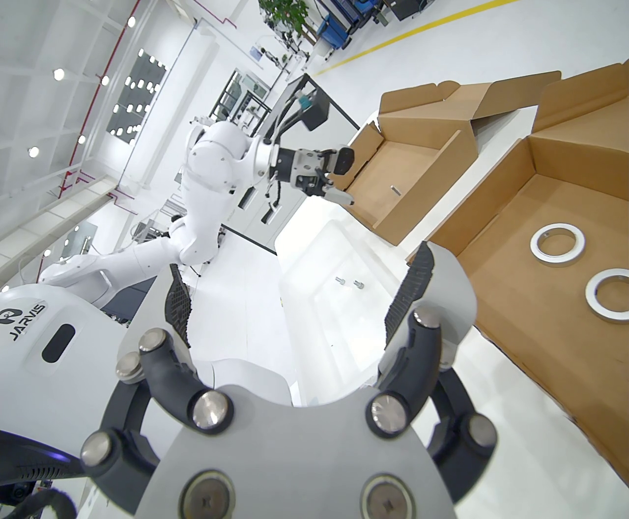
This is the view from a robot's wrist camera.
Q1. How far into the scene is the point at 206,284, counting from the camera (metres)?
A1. Approx. 4.364 metres

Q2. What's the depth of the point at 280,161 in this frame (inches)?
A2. Approx. 15.5 inches

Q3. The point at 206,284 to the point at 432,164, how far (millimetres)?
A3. Approx. 4520 millimetres

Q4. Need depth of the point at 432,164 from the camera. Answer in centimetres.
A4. Approx. 37.8 centimetres

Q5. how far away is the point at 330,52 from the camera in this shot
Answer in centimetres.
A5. Approx. 454.1 centimetres

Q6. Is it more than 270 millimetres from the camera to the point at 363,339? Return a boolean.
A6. True

